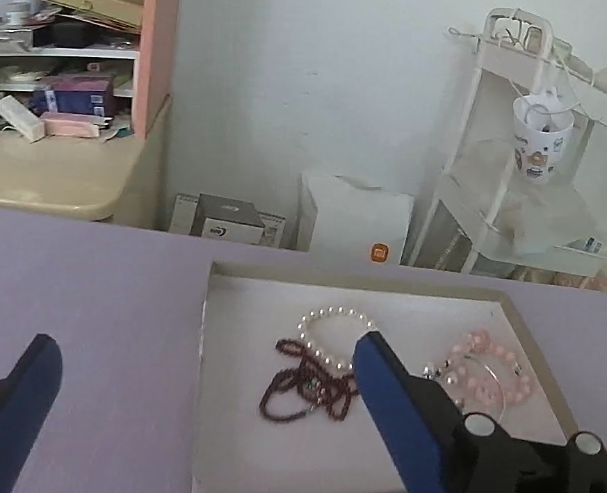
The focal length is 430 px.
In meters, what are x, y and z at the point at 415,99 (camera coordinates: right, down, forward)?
(0.244, -0.298, 0.838)

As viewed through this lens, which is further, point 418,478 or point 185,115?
point 185,115

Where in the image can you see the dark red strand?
(302, 388)

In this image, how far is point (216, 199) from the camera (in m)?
0.67

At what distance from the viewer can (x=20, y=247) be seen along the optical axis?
31.4 cm

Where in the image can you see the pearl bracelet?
(326, 324)

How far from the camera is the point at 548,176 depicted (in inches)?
22.77

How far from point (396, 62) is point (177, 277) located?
0.66 m

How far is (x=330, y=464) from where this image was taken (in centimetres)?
24.4

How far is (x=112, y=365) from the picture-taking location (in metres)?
0.26

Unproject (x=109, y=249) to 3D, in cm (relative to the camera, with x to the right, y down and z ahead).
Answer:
(-16.9, 0.3, 34.8)

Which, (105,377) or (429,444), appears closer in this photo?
(429,444)

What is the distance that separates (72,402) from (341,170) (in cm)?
77.3

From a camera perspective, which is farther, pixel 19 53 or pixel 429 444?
pixel 19 53

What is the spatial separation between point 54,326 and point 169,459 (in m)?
0.13

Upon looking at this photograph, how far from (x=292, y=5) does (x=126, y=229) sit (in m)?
0.56

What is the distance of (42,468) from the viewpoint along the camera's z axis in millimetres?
184

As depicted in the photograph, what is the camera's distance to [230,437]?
0.24 meters

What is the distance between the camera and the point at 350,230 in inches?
35.24
